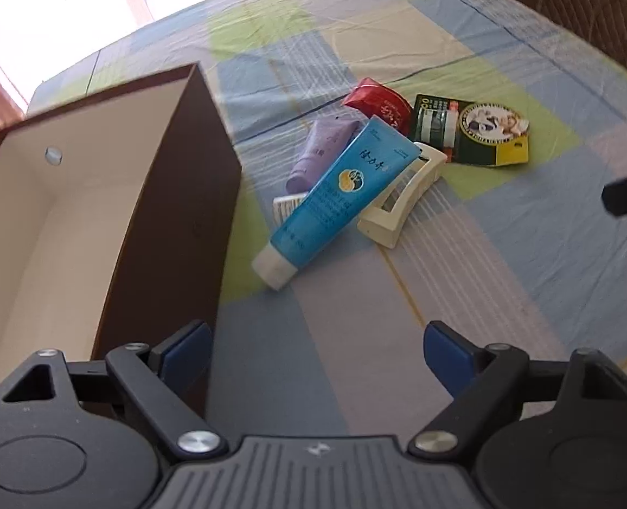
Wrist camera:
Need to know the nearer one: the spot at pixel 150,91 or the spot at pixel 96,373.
The spot at pixel 96,373.
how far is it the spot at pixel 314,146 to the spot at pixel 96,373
Around 28 cm.
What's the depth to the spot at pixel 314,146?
Around 33 cm.
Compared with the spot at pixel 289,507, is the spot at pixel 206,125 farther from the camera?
Yes.
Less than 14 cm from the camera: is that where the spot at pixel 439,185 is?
No.
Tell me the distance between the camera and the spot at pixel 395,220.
Around 27 cm.
